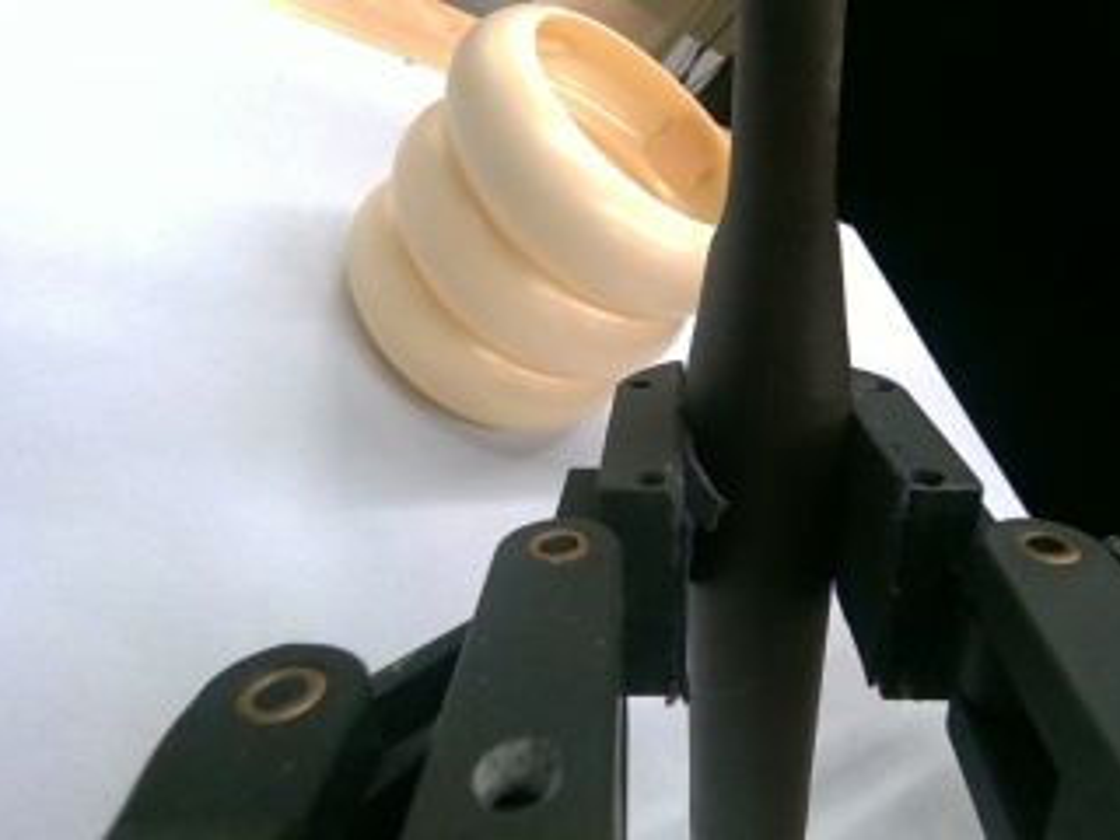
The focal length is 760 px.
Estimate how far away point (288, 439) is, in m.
0.203
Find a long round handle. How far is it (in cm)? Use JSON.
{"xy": [771, 316], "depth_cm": 8.5}
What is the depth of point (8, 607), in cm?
14.6
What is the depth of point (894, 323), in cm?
56.6
